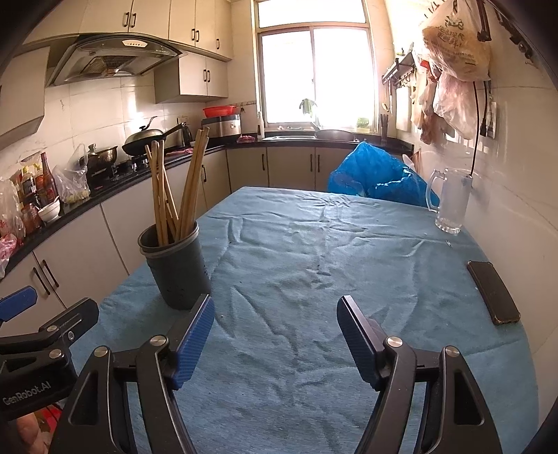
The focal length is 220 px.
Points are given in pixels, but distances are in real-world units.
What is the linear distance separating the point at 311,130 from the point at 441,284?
1916 mm

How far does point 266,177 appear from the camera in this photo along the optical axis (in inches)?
64.80

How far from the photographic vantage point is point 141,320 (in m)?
0.239

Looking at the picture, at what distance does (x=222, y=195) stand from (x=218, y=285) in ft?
4.952

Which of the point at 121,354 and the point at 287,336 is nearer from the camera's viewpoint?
the point at 121,354

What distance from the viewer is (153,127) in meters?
1.408

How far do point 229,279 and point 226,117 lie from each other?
158.5 centimetres

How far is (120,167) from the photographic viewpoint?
1.173m

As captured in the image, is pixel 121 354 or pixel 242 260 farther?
pixel 242 260

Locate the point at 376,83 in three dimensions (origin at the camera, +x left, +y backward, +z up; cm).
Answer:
(-91.3, -137.1, 141.7)

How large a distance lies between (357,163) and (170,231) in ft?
2.442

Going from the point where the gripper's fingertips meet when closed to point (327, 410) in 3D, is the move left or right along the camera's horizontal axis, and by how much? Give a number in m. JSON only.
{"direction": "right", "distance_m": 0.047}

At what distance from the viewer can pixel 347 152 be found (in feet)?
4.432

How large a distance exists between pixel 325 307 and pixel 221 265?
179 millimetres

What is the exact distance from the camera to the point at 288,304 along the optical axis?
270mm

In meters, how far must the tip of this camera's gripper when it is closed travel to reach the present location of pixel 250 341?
0.124

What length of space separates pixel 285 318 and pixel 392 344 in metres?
0.194

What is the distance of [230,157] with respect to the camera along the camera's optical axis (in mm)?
1644

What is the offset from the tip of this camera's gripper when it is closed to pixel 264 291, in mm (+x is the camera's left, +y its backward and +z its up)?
(16, -162, -33)

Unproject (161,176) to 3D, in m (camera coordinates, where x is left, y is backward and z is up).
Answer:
(0.156, -0.256, 0.089)

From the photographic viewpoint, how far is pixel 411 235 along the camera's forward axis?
0.402m

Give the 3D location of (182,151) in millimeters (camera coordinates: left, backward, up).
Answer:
(664, -1340, 641)

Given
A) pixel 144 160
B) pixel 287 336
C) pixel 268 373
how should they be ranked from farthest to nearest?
pixel 144 160 > pixel 287 336 > pixel 268 373

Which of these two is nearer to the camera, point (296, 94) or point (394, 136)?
point (394, 136)

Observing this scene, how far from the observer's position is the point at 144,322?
236 millimetres

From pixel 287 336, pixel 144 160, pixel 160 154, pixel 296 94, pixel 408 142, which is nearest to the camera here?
pixel 287 336

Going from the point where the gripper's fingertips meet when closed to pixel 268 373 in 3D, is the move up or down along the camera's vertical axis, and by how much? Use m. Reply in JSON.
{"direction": "down", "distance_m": 0.097}
